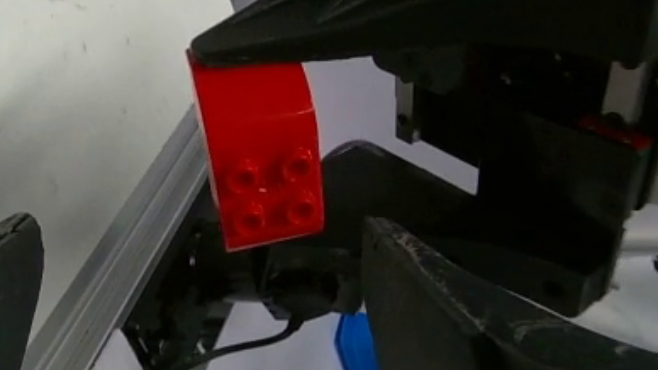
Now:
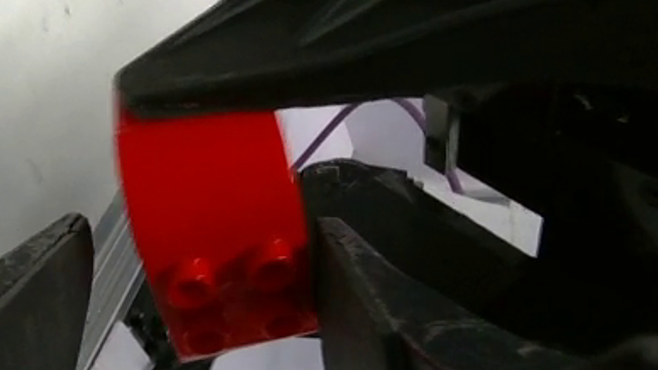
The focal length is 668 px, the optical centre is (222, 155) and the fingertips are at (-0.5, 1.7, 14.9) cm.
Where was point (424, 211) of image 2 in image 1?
[397, 166]
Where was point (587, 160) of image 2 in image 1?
[504, 112]
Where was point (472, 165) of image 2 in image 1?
[429, 136]
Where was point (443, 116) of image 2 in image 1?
[410, 96]
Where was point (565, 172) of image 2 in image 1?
[490, 124]
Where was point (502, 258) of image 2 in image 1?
[450, 197]
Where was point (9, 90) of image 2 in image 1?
[35, 108]
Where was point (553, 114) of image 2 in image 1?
[484, 84]
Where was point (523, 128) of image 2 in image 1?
[459, 95]
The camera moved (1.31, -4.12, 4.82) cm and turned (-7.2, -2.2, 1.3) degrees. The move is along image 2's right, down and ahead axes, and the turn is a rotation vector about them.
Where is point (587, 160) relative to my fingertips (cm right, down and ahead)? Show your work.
Same point in image 1: (504, 112)
Lens distortion: small
Without the rotation = (504, 112) rotated by (7.2, 2.2, -1.3) degrees = (538, 18)
Disparity in y = 18 - 160 = -142 px
Pixels from centre = 18 - 155 = -137 px
Depth = (focal length * move down - pixels from centre * move ahead) / disparity = (668 * (-4.12) - (-137) * 4.82) / (-142) = (-2752.16 - (-660.34)) / (-142) = -2091.82 / (-142) = 14.7 cm
Right of the camera = (x - centre x) * depth / focal length = (587 - 222) * 14.7 / 668 = 8.0 cm
Down from the camera = (y - centre y) * depth / focal length = (160 - 155) * 14.7 / 668 = 0.1 cm
Offset = (right, down, depth) - fingertips = (8.0, 0.1, 14.7) - (-0.5, 1.7, 14.9) = (8.5, -1.6, -0.2) cm
Is that point where the fingertips would close? no
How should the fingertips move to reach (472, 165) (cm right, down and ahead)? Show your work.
Same point in image 1: (429, 136)
Lens distortion: small
Without the rotation = (429, 136) rotated by (7.2, 2.2, -1.3) degrees = (459, 45)
Disparity in y = 45 - 165 = -120 px
Pixels from centre = 45 - 155 = -110 px
Depth = (focal length * move down - pixels from centre * move ahead) / disparity = (668 * (-4.12) - (-110) * 4.82) / (-120) = (-2752.16 - (-530.2)) / (-120) = -2221.96 / (-120) = 18.5 cm
Right of the camera = (x - centre x) * depth / focal length = (472 - 222) * 18.5 / 668 = 6.9 cm
Down from the camera = (y - centre y) * depth / focal length = (165 - 155) * 18.5 / 668 = 0.3 cm
Offset = (right, down, depth) - fingertips = (6.9, 0.3, 18.5) - (-0.5, 1.7, 14.9) = (7.4, -1.4, 3.6) cm
Is that point where the fingertips would close? no
